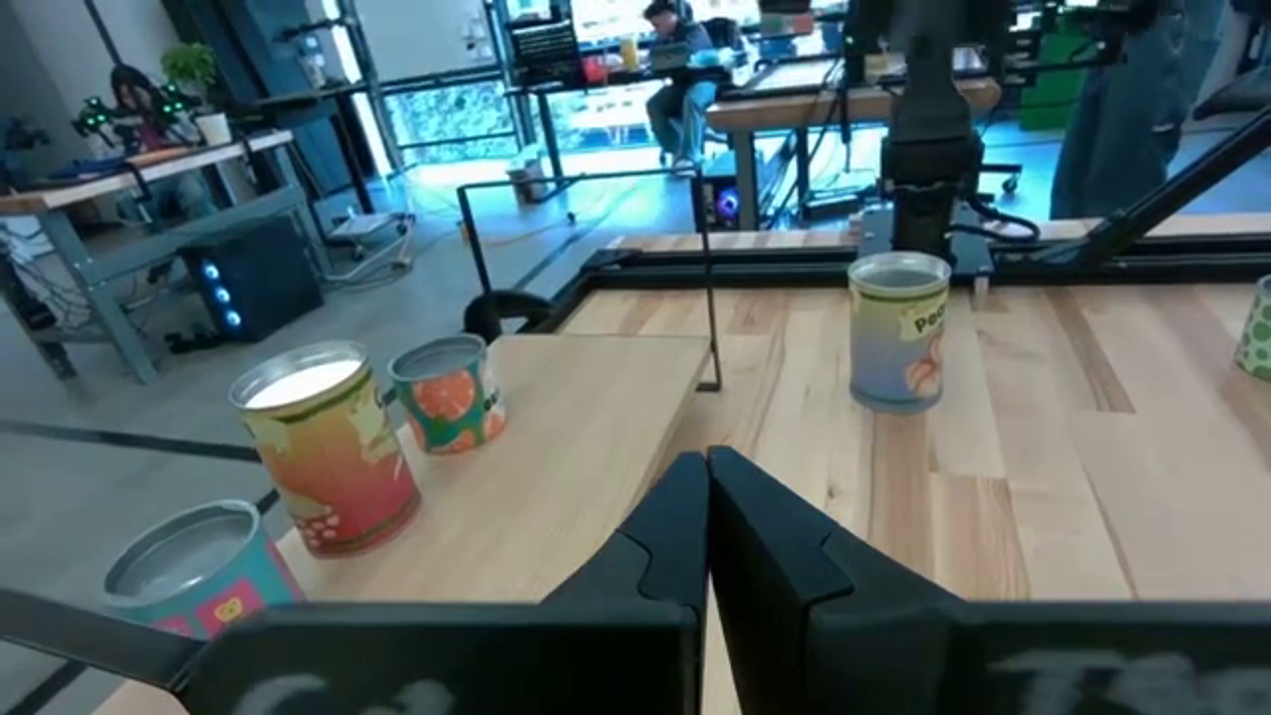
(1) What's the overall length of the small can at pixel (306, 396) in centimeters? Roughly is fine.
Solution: A ruler laid along the small can at pixel (306, 396) would read about 12 centimetres.
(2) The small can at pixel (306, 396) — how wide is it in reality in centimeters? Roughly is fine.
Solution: For the small can at pixel (306, 396), the width is 7 centimetres.
